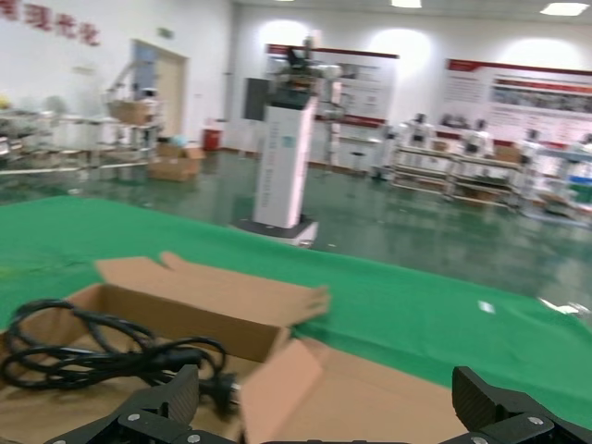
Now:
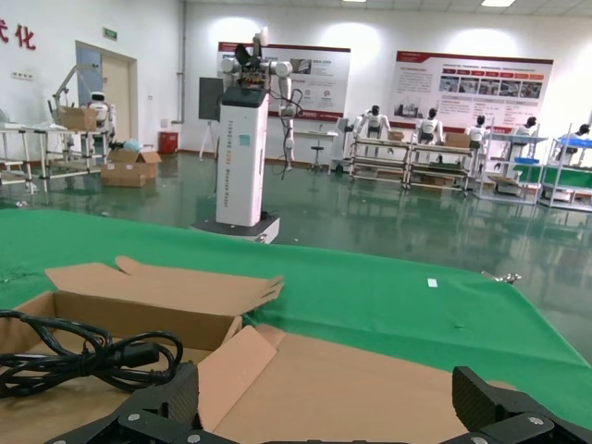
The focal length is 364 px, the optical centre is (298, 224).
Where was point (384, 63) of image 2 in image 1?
[433, 71]
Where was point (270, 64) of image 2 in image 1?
[318, 67]
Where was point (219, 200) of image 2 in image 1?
[258, 199]
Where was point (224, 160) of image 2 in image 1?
[265, 160]
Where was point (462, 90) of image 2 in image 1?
[514, 102]
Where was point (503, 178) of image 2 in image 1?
[554, 196]
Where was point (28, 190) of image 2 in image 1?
[78, 177]
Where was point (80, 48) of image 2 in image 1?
[137, 46]
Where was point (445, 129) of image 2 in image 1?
[493, 141]
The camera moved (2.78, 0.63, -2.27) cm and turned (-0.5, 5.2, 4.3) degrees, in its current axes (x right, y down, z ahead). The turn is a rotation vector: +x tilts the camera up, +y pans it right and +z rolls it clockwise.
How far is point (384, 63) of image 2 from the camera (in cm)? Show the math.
Match in image 1: (433, 71)
Lens distortion: small
Corrected for the turn = (433, 71) rotated by (0.5, -5.2, -4.3) degrees = (385, 63)
Disparity in x = 385 - 384 = 1 px, too small to triangulate
Depth ≈ 635.2 cm
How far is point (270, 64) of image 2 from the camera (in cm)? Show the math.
Match in image 1: (318, 67)
Lens distortion: small
Corrected for the turn = (318, 67) rotated by (0.5, -5.2, -4.3) degrees = (273, 63)
Disparity in x = 273 - 270 = 3 px, too small to triangulate
Depth ≈ 252.8 cm
